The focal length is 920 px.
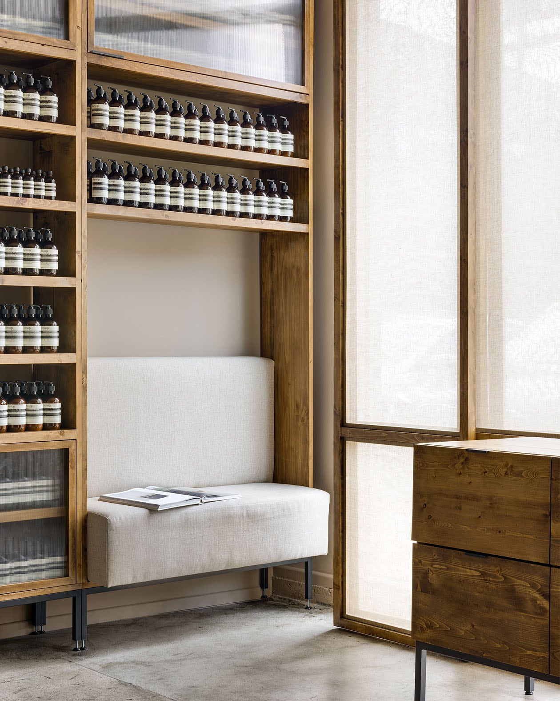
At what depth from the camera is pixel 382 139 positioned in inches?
153

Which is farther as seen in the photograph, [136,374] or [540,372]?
[136,374]

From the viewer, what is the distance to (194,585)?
4.38m

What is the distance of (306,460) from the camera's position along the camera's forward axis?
4.39 meters

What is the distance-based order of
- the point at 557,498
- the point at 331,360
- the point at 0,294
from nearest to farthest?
the point at 557,498, the point at 0,294, the point at 331,360

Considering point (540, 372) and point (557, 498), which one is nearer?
point (557, 498)

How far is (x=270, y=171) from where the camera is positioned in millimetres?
4602

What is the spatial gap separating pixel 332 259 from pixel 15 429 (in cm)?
178

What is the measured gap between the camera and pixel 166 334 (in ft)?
14.1

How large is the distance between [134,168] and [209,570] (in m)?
1.70

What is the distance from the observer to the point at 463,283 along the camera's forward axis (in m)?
3.53

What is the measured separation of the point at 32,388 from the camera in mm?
3545

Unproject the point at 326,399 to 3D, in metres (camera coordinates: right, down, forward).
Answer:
(0.23, 0.24, 4.53)

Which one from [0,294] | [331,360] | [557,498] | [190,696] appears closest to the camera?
[557,498]

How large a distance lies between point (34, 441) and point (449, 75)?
7.01ft

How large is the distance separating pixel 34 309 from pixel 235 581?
177cm

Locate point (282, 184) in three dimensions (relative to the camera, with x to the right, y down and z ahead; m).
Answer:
(0.01, -0.79, 4.41)

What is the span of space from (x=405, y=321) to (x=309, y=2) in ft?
5.44

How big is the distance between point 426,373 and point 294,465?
1017 millimetres

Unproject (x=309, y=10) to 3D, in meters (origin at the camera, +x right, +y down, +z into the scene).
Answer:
(0.14, -1.59, 4.33)

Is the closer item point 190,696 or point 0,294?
point 190,696

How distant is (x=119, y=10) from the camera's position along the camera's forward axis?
12.3 ft

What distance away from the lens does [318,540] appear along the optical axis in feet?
13.9
